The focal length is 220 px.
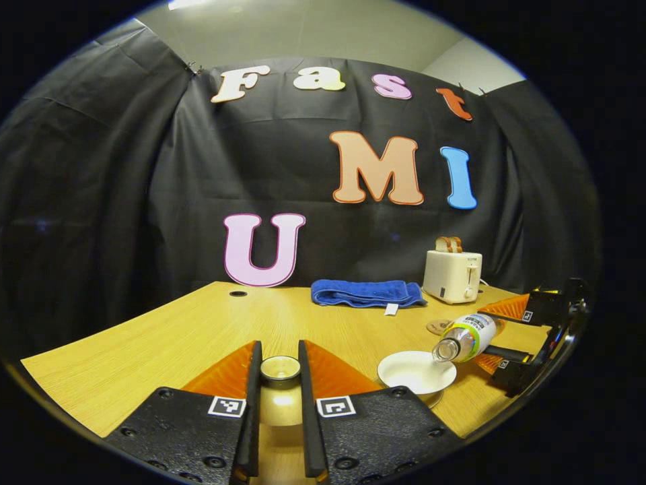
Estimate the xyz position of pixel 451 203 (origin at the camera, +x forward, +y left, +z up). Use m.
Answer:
(0.773, -0.546, 0.180)

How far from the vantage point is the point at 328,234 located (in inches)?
30.65

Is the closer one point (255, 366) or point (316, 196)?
point (255, 366)

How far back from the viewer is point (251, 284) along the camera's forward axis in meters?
0.73

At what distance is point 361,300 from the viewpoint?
22.00 inches

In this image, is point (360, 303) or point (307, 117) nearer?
point (360, 303)

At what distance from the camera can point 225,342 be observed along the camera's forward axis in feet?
0.95

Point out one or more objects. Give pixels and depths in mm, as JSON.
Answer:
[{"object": "wooden table", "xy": [173, 343], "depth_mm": 243}, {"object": "toaster", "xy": [452, 276], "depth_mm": 549}, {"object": "folded blue towel", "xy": [368, 294], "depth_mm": 597}]

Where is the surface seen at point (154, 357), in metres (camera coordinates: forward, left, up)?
(0.187, 0.222, -0.184)

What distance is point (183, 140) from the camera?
69.2cm

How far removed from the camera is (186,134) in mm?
697

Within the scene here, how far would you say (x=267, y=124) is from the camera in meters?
0.74

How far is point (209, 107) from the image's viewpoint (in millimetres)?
730

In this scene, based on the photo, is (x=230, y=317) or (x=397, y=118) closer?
(x=230, y=317)

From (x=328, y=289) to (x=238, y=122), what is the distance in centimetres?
83.5

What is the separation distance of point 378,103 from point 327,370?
3.393 ft

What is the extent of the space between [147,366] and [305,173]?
30.65 inches

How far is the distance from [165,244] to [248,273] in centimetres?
34.8
